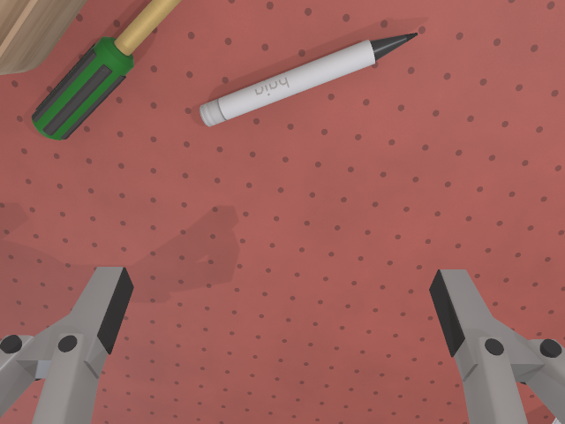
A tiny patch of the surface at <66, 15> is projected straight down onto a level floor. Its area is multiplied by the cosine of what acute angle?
90°
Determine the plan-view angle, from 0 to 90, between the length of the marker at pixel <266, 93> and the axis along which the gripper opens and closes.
21°
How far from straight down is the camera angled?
24°
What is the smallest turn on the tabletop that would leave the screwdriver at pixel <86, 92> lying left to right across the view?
40°
